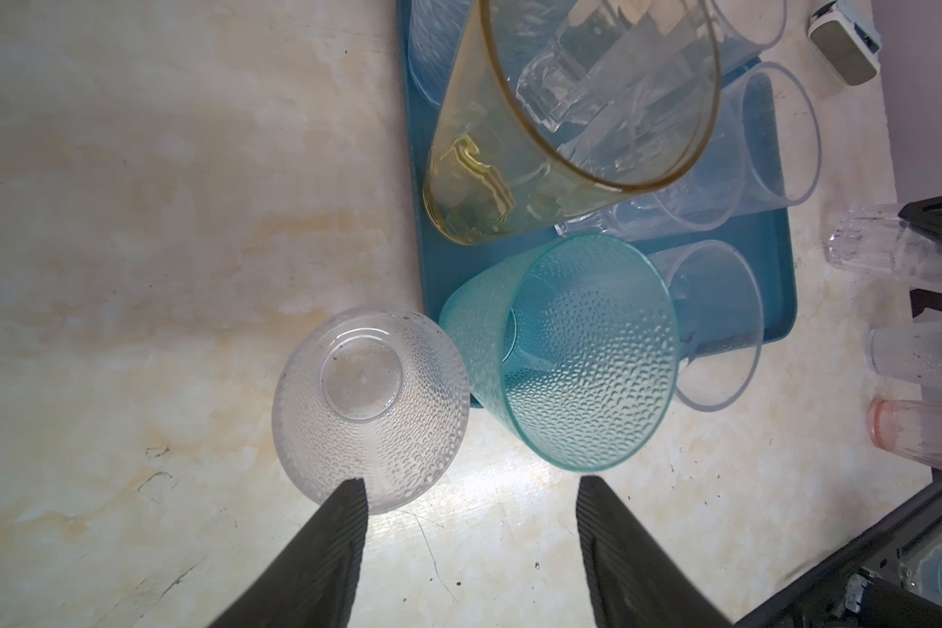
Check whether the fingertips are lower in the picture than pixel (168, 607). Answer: no
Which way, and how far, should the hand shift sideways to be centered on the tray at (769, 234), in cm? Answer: right 30.8cm
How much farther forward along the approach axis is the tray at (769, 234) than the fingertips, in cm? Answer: 28.7cm
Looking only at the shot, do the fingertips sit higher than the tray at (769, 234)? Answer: no
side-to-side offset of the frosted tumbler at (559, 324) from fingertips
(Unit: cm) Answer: right 5.1cm
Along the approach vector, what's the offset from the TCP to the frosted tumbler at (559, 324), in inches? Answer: 4.2in
